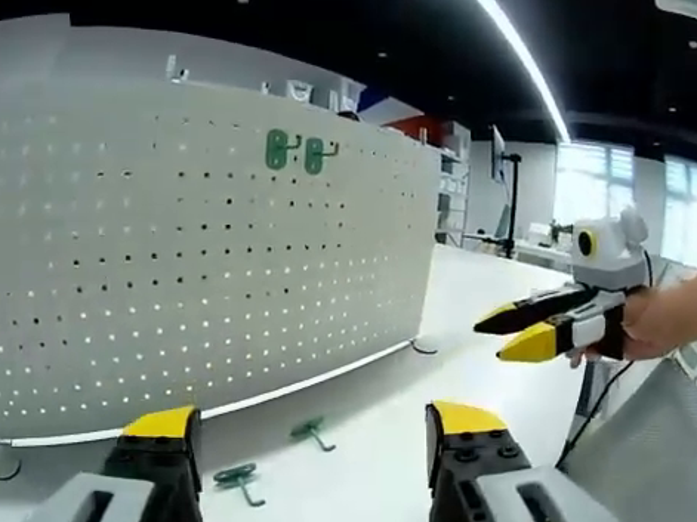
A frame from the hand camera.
[INFO] nearer item, point x=329, y=506 vs point x=386, y=357: point x=329, y=506
[INFO] nearer item, point x=345, y=371 vs point x=561, y=161: point x=345, y=371
[INFO] nearer item, point x=496, y=209 vs point x=557, y=241: point x=557, y=241
[INFO] depth of point x=333, y=357 (inches): 17.9
